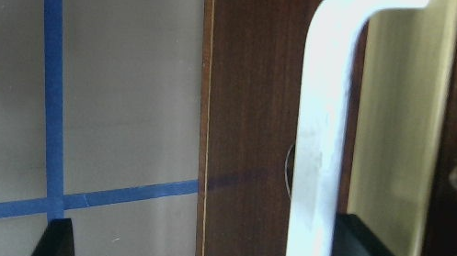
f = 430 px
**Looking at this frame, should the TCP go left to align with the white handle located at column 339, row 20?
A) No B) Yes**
A

